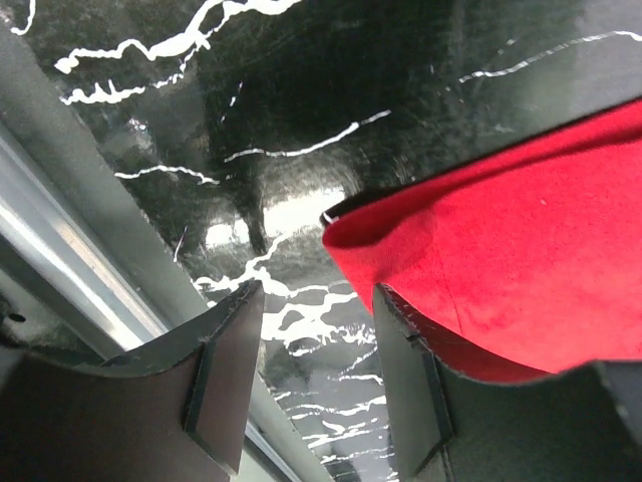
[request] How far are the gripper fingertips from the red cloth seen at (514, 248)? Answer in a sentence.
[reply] It's 3.3 inches.
